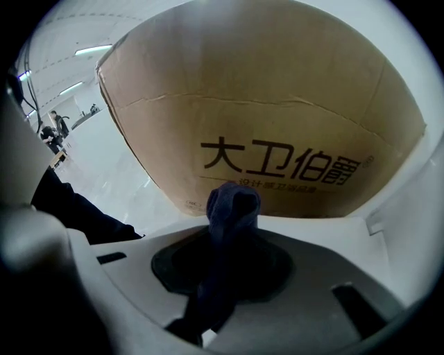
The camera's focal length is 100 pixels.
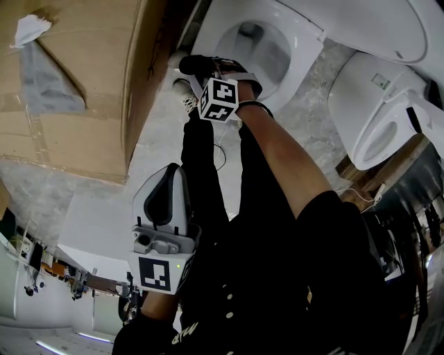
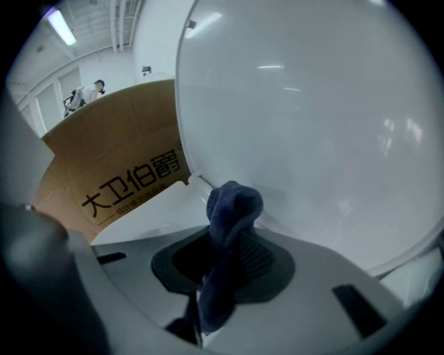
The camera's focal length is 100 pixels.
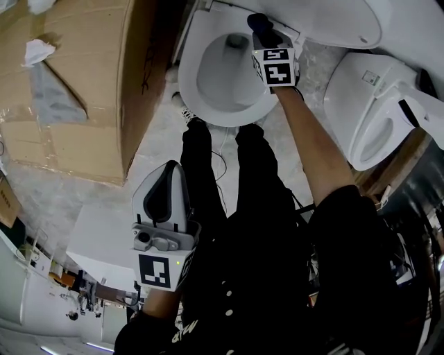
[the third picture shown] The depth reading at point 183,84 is 12 centimeters.
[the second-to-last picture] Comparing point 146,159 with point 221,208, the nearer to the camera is point 221,208.
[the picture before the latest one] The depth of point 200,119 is 14 centimeters.
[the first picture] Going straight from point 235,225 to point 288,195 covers 22 centimeters.
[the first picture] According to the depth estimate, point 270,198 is 27 centimeters from the camera.
